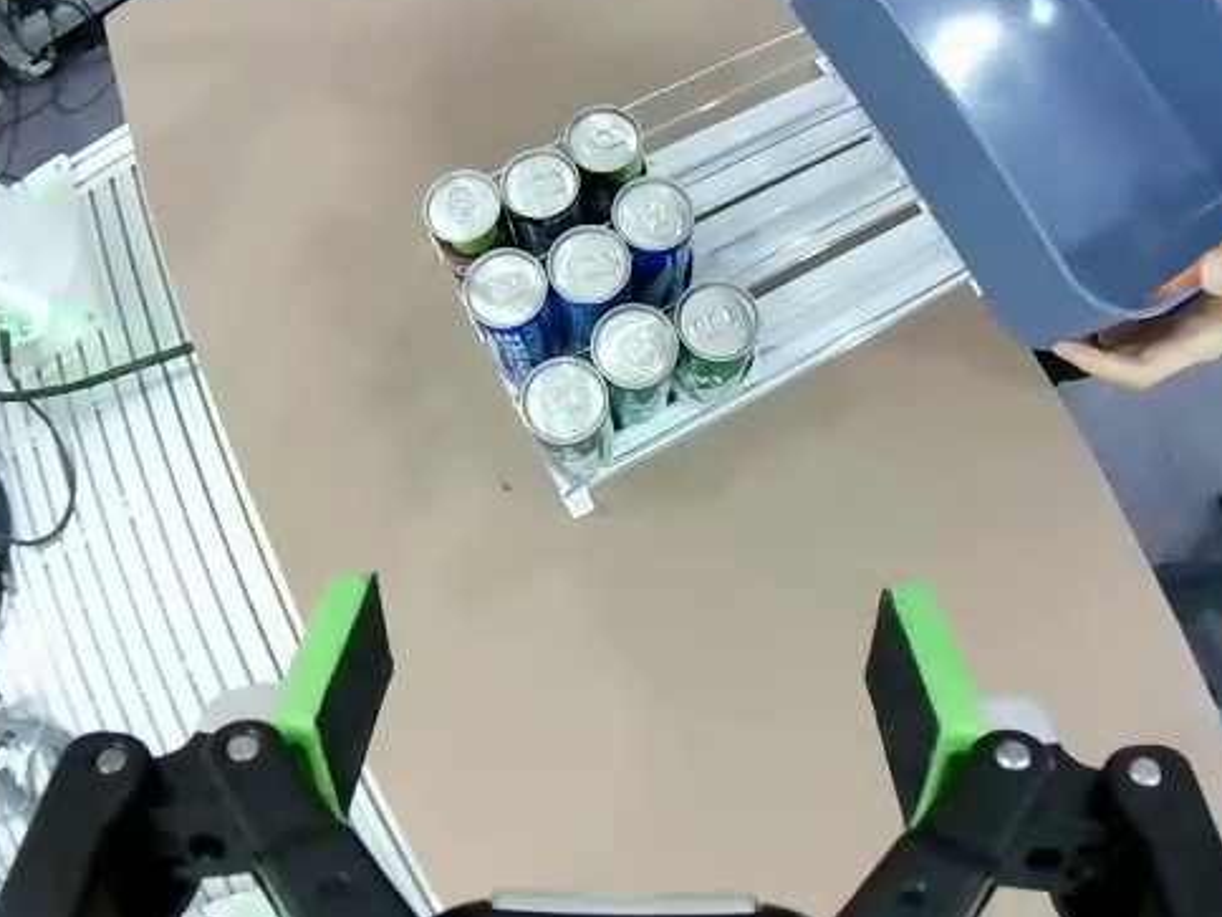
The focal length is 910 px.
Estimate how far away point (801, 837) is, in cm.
57.8
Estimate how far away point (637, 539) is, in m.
0.644
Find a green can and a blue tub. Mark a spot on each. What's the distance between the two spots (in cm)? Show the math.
Green can: pixel (718, 314), depth: about 54.2 cm
Blue tub: pixel (1076, 104), depth: about 45.8 cm
Gap across the image: about 23.3 cm
Depth gap = 54.2 - 45.8 = 8.4 cm
Total distance = sqrt(gap across the image^2 + depth gap^2) = sqrt(23.3^2 + 8.4^2) = 24.8 cm
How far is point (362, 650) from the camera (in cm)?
12.4
